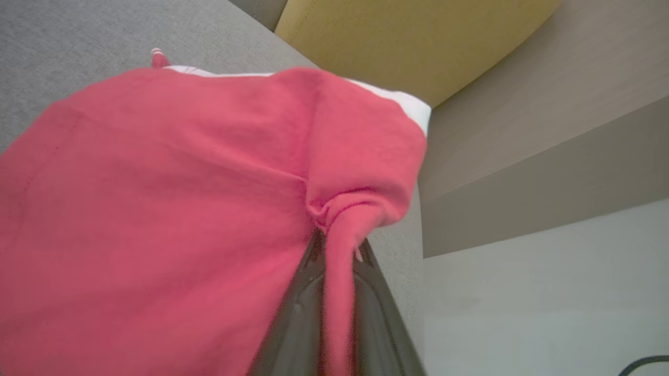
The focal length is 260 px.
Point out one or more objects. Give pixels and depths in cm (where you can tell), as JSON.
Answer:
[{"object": "garment", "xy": [183, 209]}, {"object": "beige wall", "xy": [548, 104], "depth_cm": 33.9}]

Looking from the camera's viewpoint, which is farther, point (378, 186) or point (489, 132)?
point (489, 132)

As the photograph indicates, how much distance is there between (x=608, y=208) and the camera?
390 mm

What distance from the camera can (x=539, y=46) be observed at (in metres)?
0.381

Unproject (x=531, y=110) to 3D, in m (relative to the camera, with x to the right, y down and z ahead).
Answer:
(0.277, -0.139, 0.356)

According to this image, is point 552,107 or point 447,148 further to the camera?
point 447,148

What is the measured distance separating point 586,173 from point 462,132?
181mm

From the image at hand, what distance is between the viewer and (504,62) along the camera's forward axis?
1.390 ft

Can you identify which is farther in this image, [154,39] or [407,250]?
[407,250]

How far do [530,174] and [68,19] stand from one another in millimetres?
507

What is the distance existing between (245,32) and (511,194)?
0.426 meters

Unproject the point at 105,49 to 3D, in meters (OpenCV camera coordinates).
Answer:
(-0.168, -0.117, 0.179)

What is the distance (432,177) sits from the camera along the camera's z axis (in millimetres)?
460

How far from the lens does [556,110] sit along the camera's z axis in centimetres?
32.7

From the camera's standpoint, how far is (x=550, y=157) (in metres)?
0.327

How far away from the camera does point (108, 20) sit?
0.189 metres

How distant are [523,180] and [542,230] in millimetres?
150

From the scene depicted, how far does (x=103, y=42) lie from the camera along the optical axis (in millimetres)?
180
